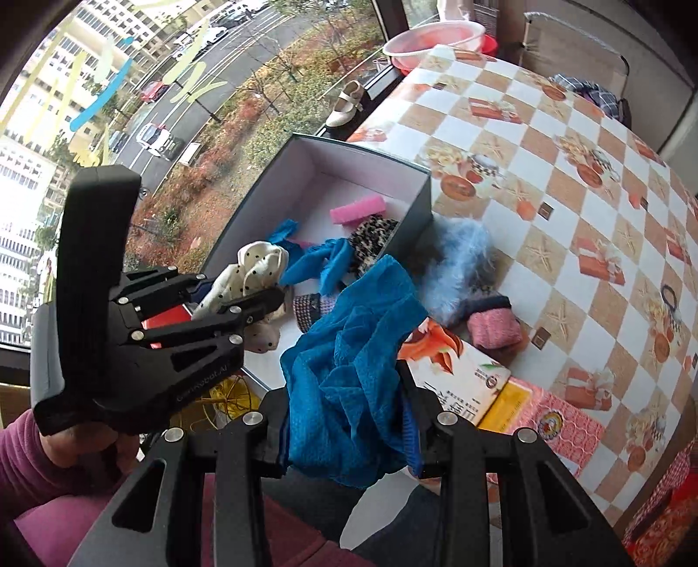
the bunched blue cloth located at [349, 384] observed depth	92mm
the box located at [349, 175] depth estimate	364mm
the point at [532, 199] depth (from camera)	299mm
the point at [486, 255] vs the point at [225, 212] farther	The point at [225, 212]
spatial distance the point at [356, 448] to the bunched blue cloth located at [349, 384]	23mm
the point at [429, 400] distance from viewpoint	86mm
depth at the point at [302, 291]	370mm
